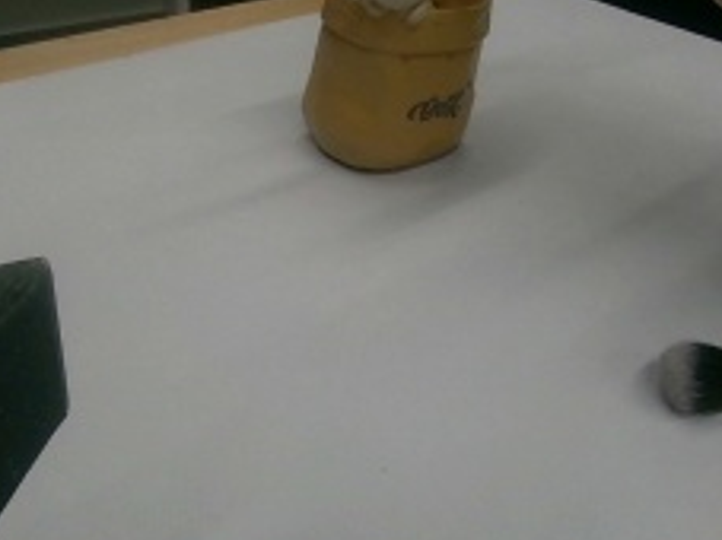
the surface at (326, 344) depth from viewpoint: 23.9 centimeters.
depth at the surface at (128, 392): 21.3 centimeters.
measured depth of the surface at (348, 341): 24.1 centimeters.
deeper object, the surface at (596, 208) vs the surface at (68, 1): The surface at (68, 1).
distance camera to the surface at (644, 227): 31.8 centimeters.
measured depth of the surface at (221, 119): 36.1 centimeters.
